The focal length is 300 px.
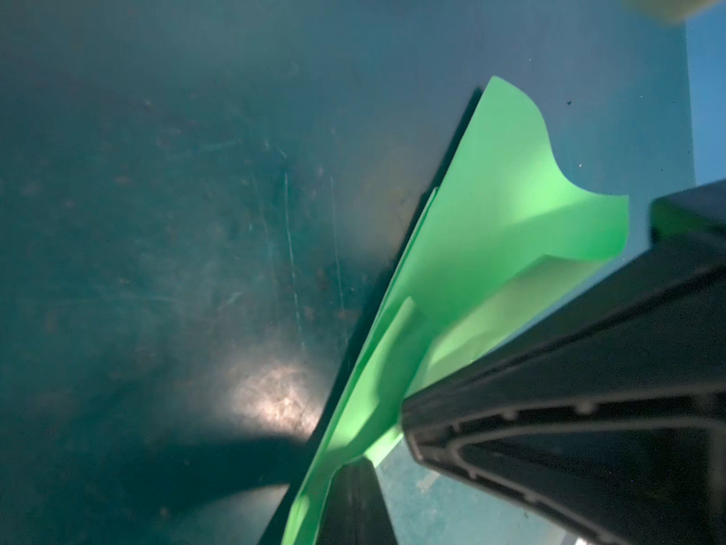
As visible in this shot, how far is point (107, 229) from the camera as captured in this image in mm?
63

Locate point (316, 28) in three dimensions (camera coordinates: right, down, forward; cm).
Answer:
(-1.4, -6.6, 9.1)

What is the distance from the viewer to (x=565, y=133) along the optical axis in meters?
0.18

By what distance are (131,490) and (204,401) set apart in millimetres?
21

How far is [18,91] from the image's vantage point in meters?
0.06

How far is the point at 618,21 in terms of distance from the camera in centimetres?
22.2

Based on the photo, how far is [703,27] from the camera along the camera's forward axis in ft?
1.08

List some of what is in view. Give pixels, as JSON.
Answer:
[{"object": "green paper", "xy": [504, 226]}]

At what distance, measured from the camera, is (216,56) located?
0.248 feet

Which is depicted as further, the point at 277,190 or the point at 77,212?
the point at 277,190

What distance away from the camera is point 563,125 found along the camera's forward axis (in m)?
0.18

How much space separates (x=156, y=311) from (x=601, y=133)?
265 mm

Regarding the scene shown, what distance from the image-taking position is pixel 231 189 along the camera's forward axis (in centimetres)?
7.7

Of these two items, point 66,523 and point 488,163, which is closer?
point 66,523

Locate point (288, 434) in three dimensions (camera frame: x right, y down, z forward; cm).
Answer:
(-2.1, 4.3, 8.5)

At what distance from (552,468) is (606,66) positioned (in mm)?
250

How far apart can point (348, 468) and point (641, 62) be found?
1.134 ft

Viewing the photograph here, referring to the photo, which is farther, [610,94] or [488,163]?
[610,94]
